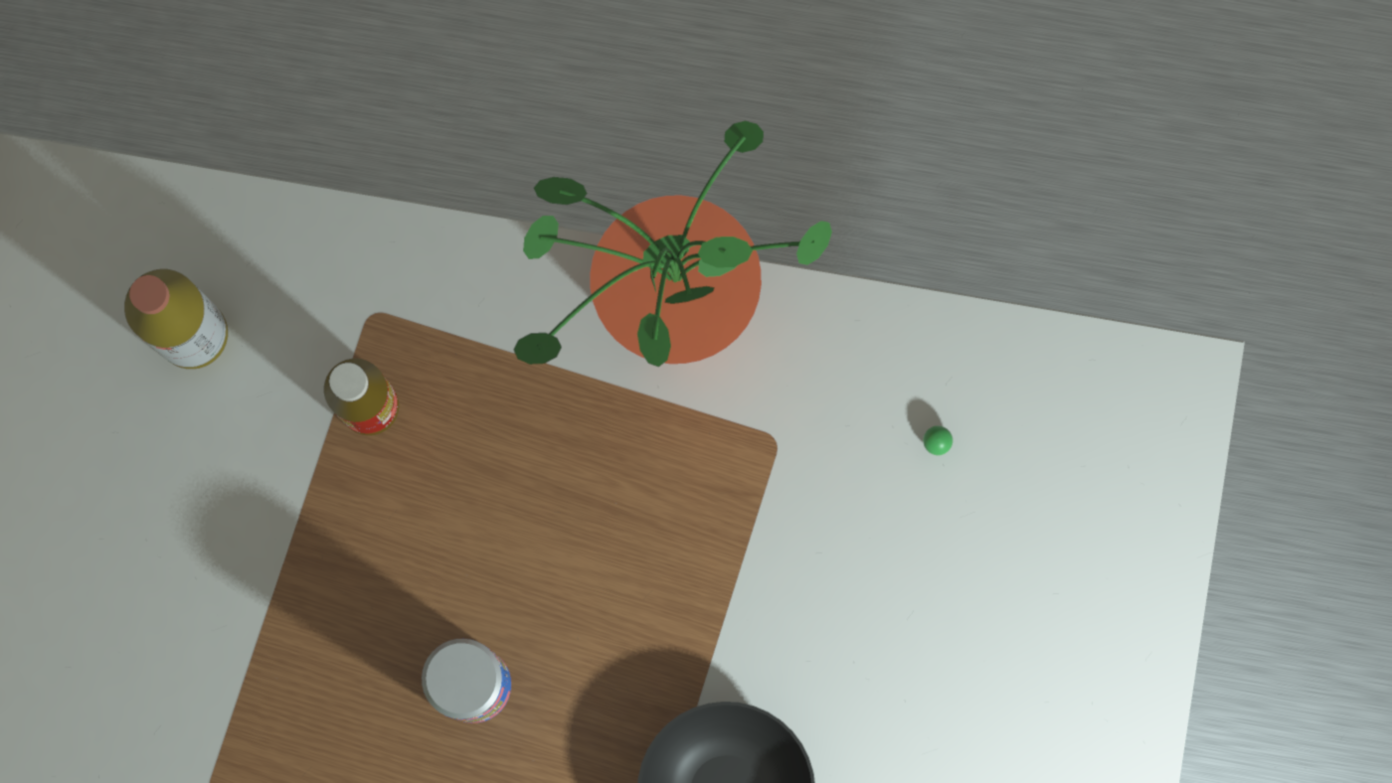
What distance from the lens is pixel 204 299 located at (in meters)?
2.495

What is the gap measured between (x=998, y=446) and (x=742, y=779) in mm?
366

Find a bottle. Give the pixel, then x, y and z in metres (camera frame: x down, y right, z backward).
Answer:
(176, 319), at (-0.060, -0.429, -2.442)

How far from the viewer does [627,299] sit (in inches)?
97.43

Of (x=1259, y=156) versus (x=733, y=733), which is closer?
(x=733, y=733)

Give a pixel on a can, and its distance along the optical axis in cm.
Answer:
[466,681], 243.8 cm

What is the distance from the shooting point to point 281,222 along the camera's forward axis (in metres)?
2.619

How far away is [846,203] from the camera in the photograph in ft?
11.099

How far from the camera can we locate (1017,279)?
3369mm

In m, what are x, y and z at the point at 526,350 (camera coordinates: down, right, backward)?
(-0.031, -0.125, -2.187)

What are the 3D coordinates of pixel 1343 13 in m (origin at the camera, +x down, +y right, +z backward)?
(-0.436, 0.747, -3.410)

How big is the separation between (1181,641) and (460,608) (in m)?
0.625

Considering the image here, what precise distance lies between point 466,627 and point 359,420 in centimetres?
21.2

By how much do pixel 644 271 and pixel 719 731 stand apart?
40.2cm

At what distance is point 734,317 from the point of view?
2472 mm

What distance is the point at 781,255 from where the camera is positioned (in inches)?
132.87

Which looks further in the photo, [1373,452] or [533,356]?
[1373,452]

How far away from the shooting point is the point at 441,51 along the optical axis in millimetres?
3412

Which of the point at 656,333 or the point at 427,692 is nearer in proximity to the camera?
the point at 656,333
